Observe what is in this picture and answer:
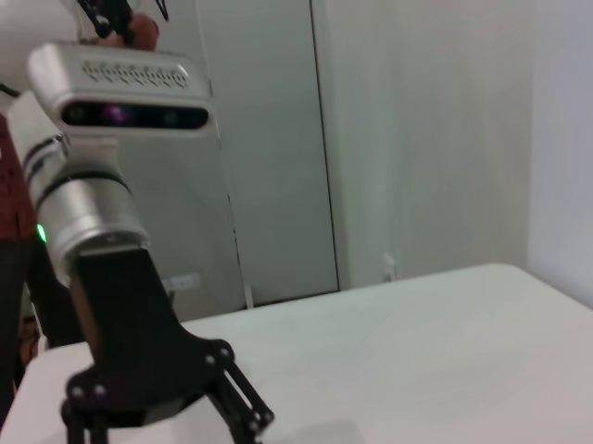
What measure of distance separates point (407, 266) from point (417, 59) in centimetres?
53.4

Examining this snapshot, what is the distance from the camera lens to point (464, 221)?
1.129 m

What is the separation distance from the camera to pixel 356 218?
1776 millimetres

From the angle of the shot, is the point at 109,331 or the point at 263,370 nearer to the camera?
the point at 109,331

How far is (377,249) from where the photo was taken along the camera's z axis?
5.425ft

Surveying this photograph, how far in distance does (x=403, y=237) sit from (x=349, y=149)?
1.242ft

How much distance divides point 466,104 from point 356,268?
925 millimetres

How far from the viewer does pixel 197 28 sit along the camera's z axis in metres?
1.771

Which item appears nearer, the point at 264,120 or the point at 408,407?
the point at 408,407

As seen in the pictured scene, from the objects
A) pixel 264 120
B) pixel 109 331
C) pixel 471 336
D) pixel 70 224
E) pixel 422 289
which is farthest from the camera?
pixel 264 120

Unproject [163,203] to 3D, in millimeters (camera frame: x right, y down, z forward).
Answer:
(-476, -70, 1921)

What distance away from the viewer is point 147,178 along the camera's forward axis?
188.7cm

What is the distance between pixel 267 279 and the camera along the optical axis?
6.809ft

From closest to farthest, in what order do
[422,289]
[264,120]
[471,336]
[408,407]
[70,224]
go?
[70,224] → [408,407] → [471,336] → [422,289] → [264,120]

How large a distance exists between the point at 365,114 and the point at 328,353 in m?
1.062

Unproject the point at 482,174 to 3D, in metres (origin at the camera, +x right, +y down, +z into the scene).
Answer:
(0.331, -0.091, 1.039)

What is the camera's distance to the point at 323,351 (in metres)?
0.578

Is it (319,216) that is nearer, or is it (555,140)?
(555,140)

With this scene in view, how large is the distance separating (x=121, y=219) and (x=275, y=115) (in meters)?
1.601

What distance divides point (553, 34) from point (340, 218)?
134.8 centimetres

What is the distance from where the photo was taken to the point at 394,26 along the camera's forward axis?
1.283 m

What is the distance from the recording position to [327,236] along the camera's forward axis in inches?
80.69

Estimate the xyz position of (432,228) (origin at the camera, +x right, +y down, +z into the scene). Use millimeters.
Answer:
(294, 10, 1276)
